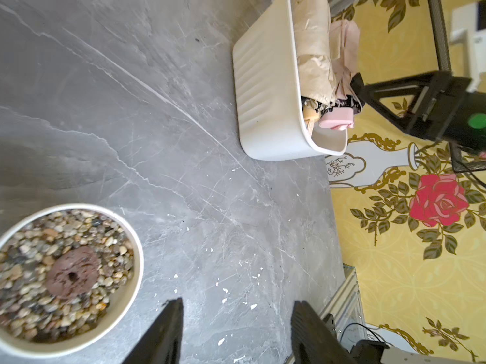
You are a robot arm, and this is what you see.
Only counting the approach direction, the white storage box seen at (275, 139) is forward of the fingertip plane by 26.4 centimetres.
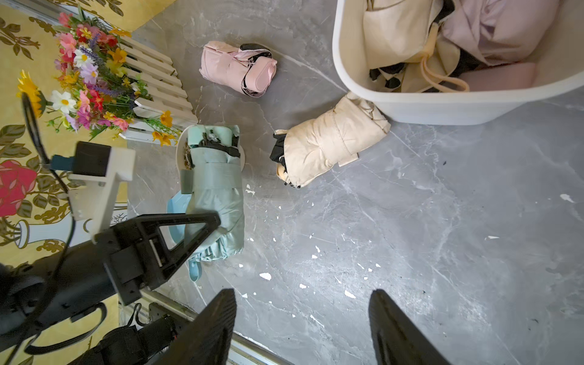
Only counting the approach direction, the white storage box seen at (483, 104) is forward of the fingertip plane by 7.3 centimetres.
